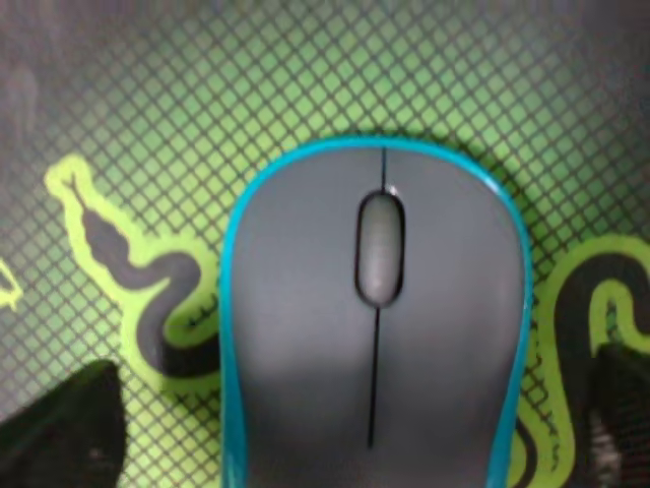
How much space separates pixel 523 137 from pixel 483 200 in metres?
0.02

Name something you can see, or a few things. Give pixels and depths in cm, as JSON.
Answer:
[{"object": "grey mouse", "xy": [376, 337], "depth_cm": 10.6}]

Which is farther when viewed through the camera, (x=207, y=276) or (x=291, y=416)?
(x=207, y=276)

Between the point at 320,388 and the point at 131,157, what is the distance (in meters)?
0.06

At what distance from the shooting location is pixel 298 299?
107mm

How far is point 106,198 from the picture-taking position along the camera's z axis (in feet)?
0.43

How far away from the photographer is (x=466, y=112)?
0.13m

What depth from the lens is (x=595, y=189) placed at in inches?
5.16

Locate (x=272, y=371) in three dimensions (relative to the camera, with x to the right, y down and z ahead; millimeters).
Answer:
(-9, 23, 107)

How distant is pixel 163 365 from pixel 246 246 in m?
0.04

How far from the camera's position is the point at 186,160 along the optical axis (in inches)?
5.14

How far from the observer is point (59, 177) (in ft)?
0.43

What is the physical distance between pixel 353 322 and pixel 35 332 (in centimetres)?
7.7

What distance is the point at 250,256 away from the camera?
0.364 ft

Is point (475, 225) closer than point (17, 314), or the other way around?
point (475, 225)

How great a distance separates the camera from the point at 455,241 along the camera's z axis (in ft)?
0.36

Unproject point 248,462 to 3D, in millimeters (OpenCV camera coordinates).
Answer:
(-13, 39, 109)
